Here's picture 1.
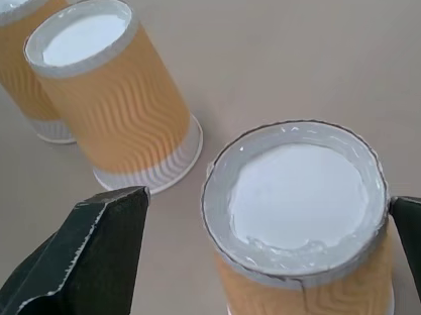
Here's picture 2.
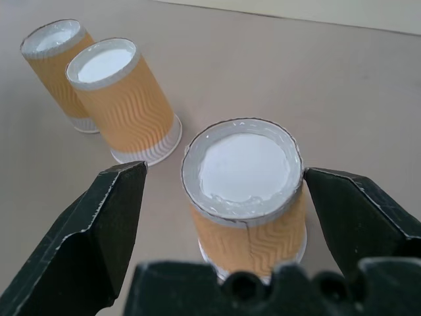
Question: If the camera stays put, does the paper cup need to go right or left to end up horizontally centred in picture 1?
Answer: right

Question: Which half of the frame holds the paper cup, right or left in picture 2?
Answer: left

